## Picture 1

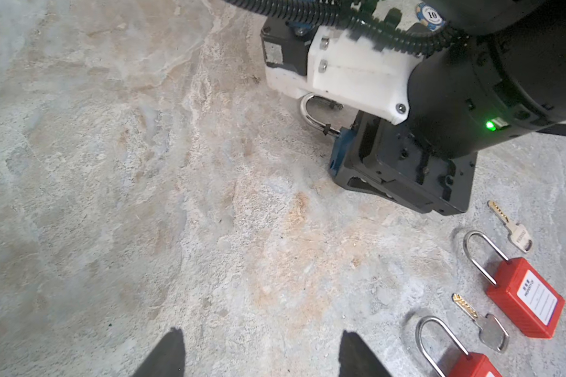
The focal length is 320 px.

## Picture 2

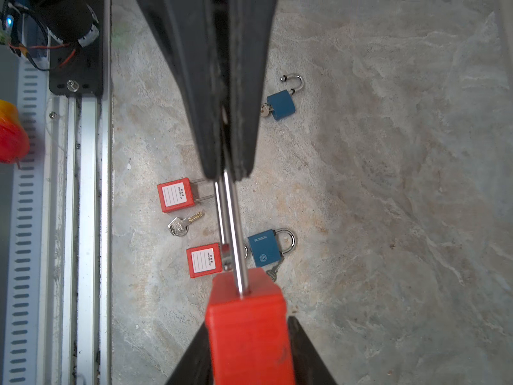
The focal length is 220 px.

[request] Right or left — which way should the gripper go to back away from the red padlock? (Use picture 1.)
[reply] Left
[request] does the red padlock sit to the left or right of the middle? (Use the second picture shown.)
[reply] Left
